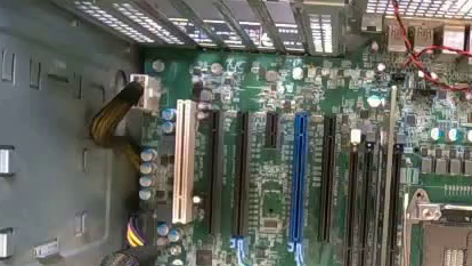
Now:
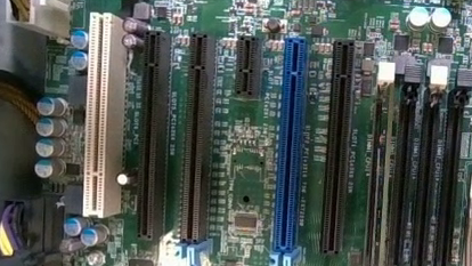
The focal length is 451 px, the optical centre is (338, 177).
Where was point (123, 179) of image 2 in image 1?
[196, 199]
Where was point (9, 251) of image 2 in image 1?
[138, 244]
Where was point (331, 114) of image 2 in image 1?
[323, 158]
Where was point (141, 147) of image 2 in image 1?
[207, 179]
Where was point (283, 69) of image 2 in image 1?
[294, 131]
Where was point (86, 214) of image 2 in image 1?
[174, 221]
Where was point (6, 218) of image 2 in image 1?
[132, 225]
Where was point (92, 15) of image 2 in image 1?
[178, 101]
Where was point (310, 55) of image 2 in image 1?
[309, 122]
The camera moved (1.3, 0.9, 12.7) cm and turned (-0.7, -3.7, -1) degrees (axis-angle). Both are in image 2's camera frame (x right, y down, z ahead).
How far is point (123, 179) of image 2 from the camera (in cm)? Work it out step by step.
Same point in image 1: (196, 199)
Lens distortion: small
Without the rotation = (196, 199) rotated by (0.7, 3.7, 1) degrees = (227, 191)
Shift in x = 227 − 123 = 104 px
Pixels from centre = 227 − 338 = -111 px
Depth = (focal length × move right − pixels from centre × move ahead) / shift = (451 × 1.3 − (-111) × 12.7) / 104 = (586.3 − (-1409.7)) / 104 = 1996 / 104 = 19.2 cm
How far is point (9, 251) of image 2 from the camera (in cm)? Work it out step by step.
Same point in image 1: (138, 244)
Lens distortion: too large to triangulate
Depth by eye ≈ 16.5 cm
